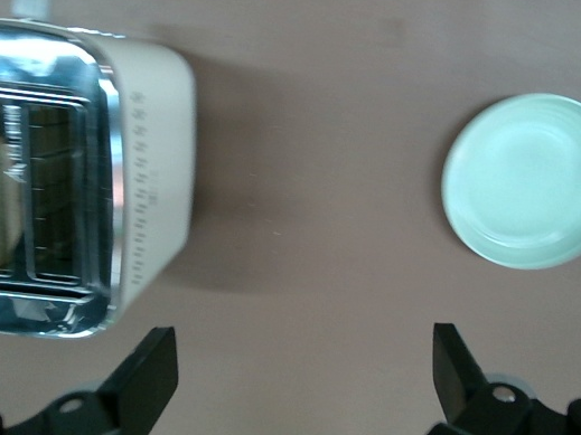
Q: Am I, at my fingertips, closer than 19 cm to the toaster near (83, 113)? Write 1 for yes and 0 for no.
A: 0
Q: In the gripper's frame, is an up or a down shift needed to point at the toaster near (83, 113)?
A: up
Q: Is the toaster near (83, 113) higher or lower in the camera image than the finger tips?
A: higher
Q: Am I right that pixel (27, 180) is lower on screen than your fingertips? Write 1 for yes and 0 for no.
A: 0
